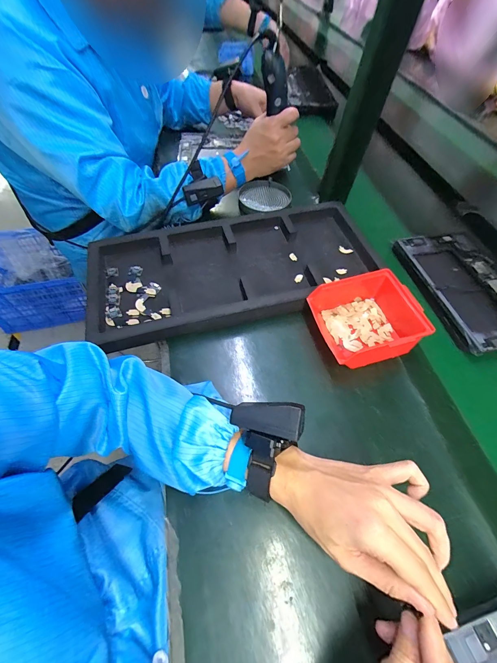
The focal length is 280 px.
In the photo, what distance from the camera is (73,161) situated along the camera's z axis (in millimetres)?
449

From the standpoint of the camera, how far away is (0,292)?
3.466ft

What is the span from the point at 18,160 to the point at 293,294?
1.821ft

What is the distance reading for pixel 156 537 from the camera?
16.24 inches

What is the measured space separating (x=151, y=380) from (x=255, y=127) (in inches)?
19.11

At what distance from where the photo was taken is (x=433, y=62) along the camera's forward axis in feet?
4.327

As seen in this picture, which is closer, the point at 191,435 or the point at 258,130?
the point at 191,435

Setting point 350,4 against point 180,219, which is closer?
point 180,219

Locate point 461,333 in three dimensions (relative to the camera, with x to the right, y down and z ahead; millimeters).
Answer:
(324, 3, 433)

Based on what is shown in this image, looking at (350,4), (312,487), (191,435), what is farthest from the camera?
(350,4)

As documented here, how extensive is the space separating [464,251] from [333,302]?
30.2 centimetres

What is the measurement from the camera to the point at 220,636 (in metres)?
0.261

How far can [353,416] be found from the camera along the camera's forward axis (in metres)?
0.370

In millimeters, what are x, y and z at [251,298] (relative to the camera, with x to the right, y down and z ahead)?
(5, -51, 435)

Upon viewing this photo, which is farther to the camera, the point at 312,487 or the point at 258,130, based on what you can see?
the point at 258,130

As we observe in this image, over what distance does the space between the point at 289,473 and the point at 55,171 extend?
0.602 metres

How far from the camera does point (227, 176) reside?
21.17 inches

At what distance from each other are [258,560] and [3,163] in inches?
31.43

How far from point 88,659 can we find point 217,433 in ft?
0.685

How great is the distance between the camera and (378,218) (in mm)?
593

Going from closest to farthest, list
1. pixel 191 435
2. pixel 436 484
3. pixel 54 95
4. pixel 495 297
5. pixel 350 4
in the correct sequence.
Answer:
pixel 191 435
pixel 436 484
pixel 54 95
pixel 495 297
pixel 350 4

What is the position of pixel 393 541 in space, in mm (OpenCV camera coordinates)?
(111, 161, 217)

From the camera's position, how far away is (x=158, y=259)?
1.636 ft
